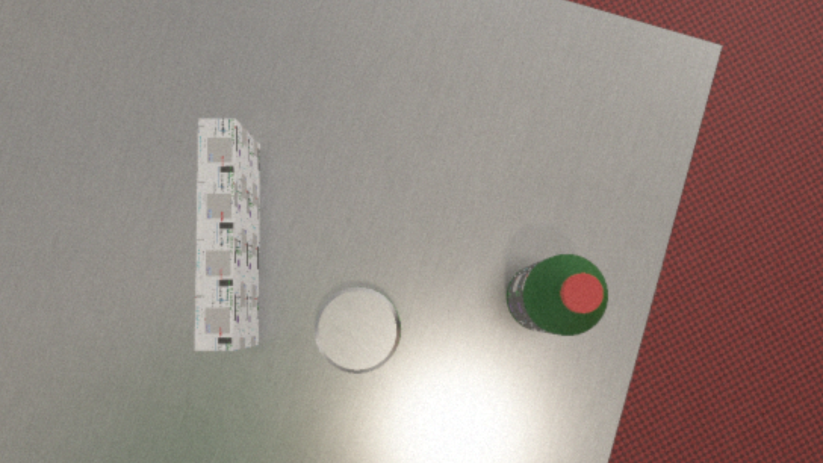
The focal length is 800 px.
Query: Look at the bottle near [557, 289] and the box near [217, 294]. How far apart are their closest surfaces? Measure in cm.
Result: 25.4
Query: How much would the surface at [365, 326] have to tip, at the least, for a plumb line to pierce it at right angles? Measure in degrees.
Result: 0
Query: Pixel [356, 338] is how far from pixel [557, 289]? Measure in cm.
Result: 23.4
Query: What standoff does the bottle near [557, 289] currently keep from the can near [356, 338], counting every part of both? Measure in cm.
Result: 11.1
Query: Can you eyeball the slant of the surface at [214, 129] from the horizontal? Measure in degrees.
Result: 0
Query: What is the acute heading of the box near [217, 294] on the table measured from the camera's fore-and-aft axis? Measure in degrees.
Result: 3
